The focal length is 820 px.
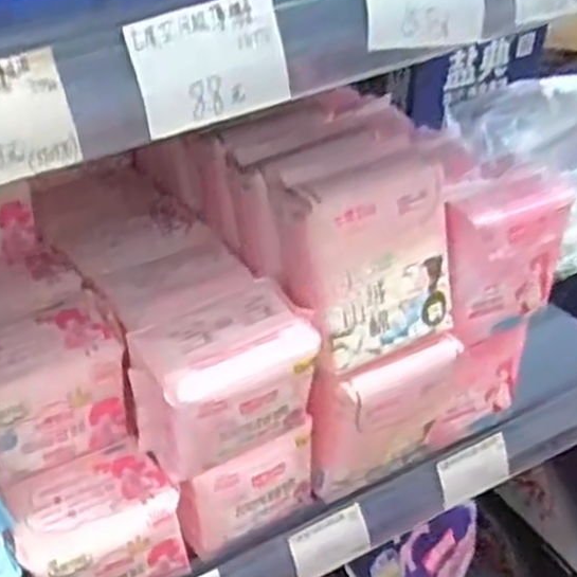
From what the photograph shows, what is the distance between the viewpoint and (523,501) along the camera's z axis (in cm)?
107.3

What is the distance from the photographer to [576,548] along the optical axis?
1.014m

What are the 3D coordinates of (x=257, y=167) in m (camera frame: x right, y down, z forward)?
(-0.022, -0.074, 0.549)

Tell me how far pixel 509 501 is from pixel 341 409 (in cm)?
63.4

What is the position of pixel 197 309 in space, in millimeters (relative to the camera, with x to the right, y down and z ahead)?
(-57, 14, 513)

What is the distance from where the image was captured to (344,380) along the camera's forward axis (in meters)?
0.533

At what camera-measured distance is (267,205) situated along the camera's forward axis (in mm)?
544

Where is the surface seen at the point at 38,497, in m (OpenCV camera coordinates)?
(-0.157, 0.130, 0.488)

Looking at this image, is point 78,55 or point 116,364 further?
point 116,364

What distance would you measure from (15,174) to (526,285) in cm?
39.0

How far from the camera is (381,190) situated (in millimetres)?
521

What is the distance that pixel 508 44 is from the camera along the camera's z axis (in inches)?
42.00

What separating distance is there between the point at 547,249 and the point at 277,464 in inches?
9.17

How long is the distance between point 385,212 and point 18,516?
0.292m

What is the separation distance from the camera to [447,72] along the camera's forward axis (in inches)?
40.54

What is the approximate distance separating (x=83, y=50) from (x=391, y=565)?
0.618 m

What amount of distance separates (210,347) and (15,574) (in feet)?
0.580

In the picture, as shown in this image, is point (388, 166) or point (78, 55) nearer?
point (78, 55)

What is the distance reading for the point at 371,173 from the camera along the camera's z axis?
20.73 inches

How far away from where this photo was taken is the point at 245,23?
1.234 ft
